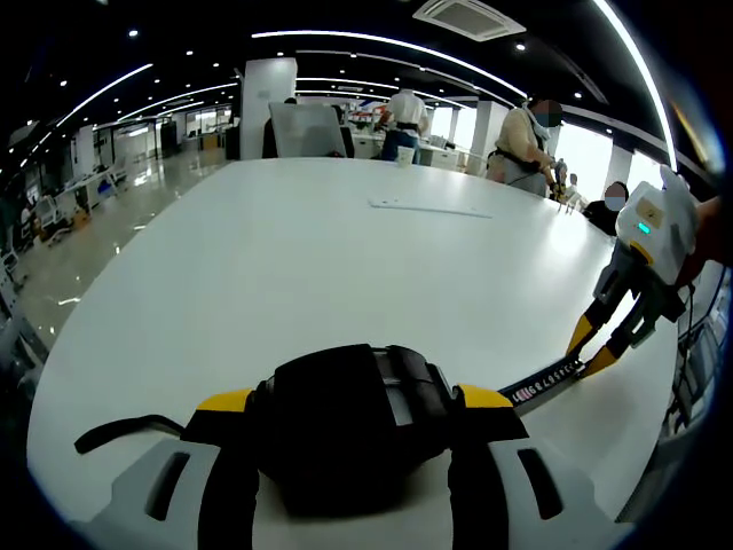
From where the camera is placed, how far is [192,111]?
344.7 centimetres

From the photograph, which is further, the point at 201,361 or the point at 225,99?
the point at 225,99

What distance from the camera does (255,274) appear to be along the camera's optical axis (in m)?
0.246

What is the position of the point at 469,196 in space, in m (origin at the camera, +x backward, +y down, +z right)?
(-0.663, -0.261, 0.331)

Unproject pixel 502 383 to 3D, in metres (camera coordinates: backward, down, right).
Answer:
(-0.166, 0.086, 0.118)

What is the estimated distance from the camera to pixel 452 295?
0.842 ft

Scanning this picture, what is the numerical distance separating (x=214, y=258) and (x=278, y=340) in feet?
0.528

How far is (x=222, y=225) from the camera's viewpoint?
1.105 feet

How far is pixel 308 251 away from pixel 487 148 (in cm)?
567.6

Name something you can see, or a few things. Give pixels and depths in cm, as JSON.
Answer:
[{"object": "black tape measure case", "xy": [345, 425], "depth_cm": 6.2}]

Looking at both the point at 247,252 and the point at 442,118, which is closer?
the point at 247,252

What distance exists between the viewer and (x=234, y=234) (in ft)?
1.039

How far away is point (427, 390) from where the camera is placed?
7.3 cm

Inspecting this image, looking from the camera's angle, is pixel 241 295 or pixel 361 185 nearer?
pixel 241 295

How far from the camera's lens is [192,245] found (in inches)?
11.01

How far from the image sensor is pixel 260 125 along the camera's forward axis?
108.28 inches

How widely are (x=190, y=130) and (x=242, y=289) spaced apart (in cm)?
617.5

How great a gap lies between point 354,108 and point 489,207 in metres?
5.826
